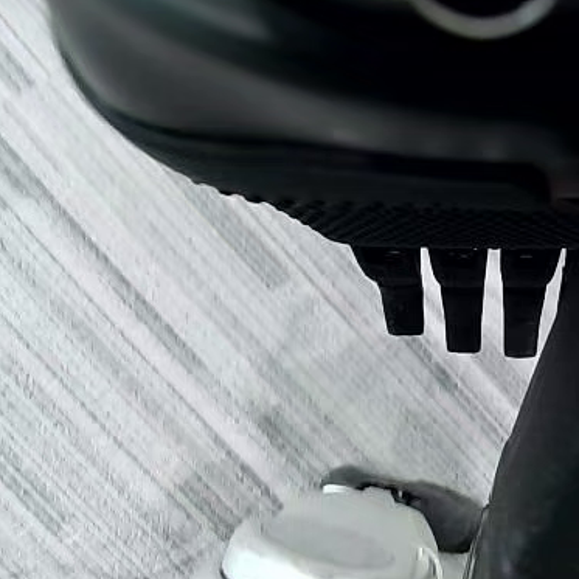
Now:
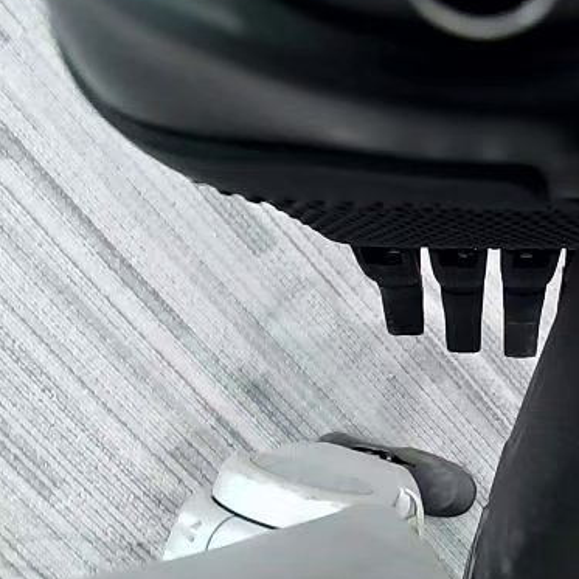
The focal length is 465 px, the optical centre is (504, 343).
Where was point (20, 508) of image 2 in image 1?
[29, 543]
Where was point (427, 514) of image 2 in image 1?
[441, 556]
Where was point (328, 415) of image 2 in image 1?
[338, 448]
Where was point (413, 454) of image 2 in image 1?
[425, 487]
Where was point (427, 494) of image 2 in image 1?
[440, 530]
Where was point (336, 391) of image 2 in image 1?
[346, 424]
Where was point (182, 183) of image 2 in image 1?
[197, 218]
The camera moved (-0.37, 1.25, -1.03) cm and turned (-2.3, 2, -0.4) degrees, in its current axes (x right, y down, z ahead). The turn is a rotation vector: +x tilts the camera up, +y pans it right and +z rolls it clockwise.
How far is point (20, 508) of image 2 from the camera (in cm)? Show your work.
Same point in image 1: (29, 543)
Lens distortion: too large to triangulate
Depth ≈ 42.5 cm
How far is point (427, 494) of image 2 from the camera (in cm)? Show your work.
Same point in image 1: (440, 530)
Lens distortion: small
With the camera's turn undone = (440, 530) rotated by (2.3, -2, 0.4) degrees = (423, 509)
Disparity in y = 509 - 494 = 15 px
Pixels from centre = 509 - 343 = 166 px
Depth = (focal length * move down - pixels from centre * move ahead) / disparity = (465 * 1.25 - 166 * (-1.03)) / 15 = (581.25 - (-170.98)) / 15 = 752.23 / 15 = 50.1 cm
